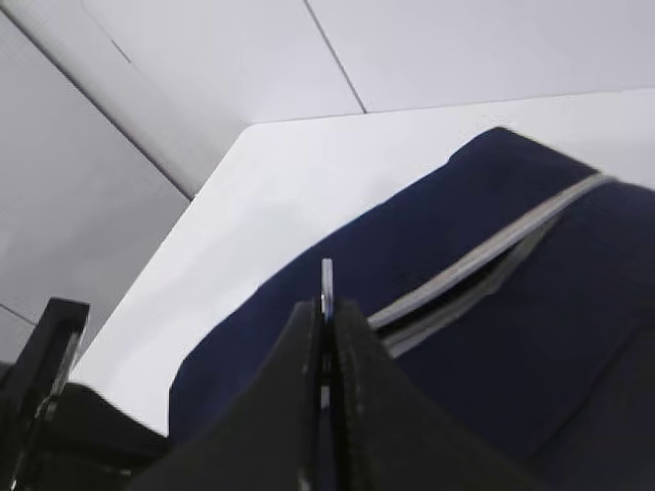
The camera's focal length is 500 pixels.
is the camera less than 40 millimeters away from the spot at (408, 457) No
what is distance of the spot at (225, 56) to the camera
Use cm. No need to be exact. 78 centimeters or so.
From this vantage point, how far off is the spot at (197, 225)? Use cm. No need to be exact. About 77 centimeters.
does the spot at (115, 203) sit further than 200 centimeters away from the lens No
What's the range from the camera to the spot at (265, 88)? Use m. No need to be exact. Roughly 0.80 meters from the viewpoint.
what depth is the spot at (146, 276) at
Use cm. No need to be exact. Roughly 73 centimeters from the viewpoint.
